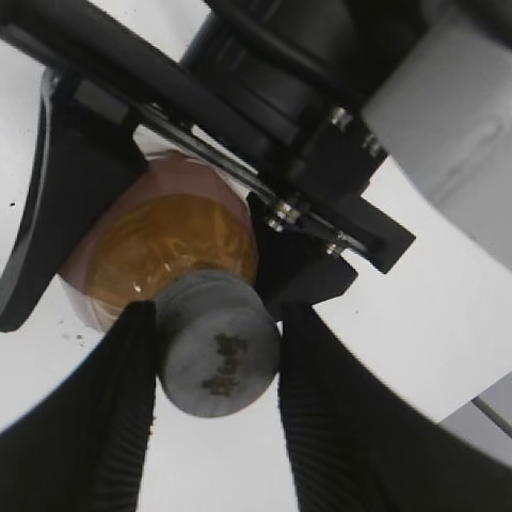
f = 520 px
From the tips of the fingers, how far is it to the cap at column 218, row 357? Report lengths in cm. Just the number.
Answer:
1.3
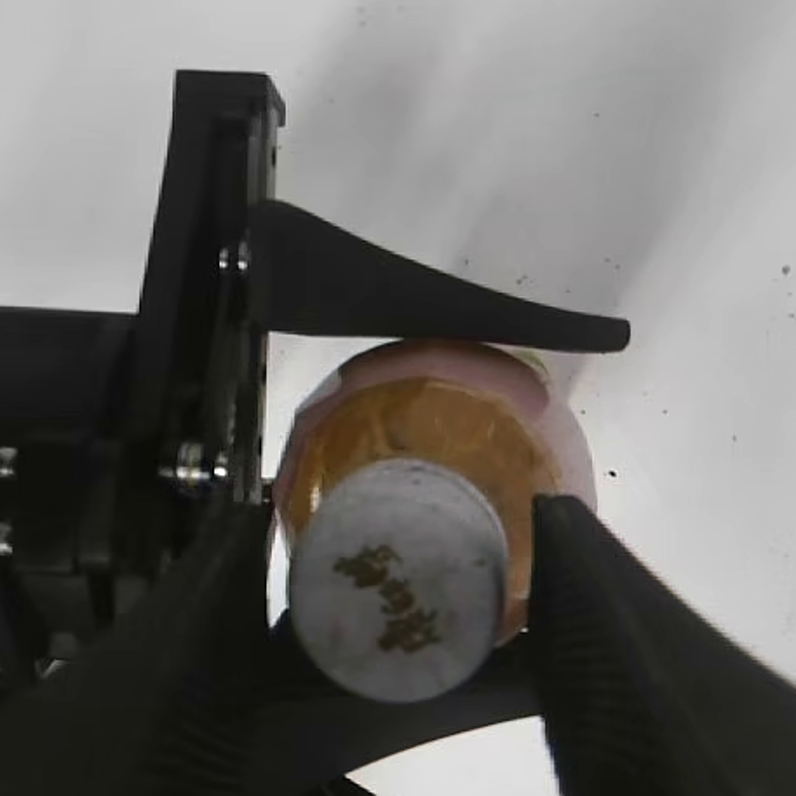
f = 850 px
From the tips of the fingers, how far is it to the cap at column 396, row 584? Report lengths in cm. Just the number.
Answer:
1.5
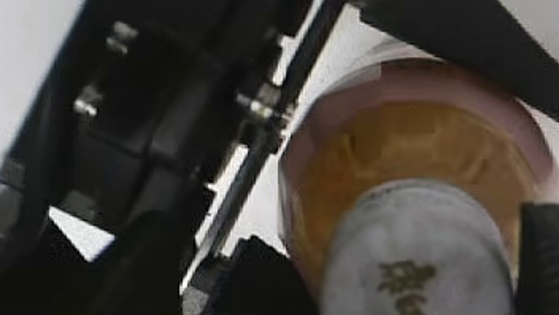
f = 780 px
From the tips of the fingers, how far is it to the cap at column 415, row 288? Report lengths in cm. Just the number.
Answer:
1.4
